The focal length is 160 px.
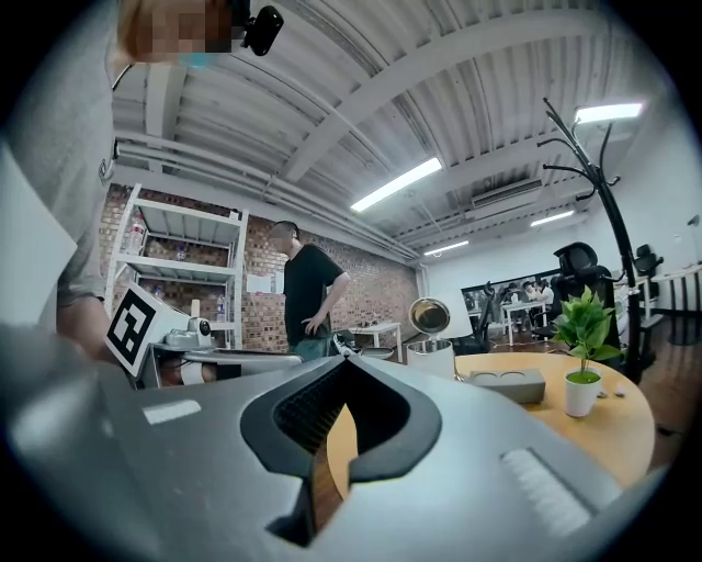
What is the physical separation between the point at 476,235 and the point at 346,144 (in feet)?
14.303

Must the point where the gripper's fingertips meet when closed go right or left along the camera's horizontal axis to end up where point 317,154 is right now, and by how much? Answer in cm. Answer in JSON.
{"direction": "left", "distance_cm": 34.3}

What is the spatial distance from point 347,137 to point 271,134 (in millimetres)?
867

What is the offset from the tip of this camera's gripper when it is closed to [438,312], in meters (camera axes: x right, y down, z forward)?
(0.278, 0.061, 0.366)

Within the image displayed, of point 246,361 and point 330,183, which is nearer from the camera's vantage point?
point 246,361

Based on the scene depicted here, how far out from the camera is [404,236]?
395.8 cm

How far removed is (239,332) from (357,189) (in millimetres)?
2521

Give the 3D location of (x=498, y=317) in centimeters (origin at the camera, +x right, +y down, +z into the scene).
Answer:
(437.5, 125.1, 388.5)

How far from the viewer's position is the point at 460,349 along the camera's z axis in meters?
1.620

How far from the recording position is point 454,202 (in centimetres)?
292.2

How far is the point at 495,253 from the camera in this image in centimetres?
375.4

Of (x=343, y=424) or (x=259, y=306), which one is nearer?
(x=343, y=424)

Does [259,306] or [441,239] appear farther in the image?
[441,239]

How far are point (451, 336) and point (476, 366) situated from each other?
37.7cm

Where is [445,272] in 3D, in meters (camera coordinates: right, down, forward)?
(2.946, -0.084, 4.731)

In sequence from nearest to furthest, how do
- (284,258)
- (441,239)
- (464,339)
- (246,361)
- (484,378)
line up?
(246,361) < (484,378) < (464,339) < (284,258) < (441,239)

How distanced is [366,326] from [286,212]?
7.747 ft

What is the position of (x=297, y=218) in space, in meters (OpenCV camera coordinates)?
(-0.828, -0.890, 2.485)

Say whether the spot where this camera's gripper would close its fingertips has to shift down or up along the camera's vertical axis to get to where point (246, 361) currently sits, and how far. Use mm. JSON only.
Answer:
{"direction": "down", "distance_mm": 21}

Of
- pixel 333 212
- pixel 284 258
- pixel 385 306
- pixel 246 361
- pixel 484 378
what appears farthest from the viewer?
pixel 385 306

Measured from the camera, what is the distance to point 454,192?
259.9 cm

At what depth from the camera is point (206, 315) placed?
1376 mm

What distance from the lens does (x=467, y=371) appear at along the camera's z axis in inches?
23.77

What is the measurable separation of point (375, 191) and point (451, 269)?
4.049 meters

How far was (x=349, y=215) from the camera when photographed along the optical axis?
8.703 ft

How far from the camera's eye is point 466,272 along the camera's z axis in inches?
169.94

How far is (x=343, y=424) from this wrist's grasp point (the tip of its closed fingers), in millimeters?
506
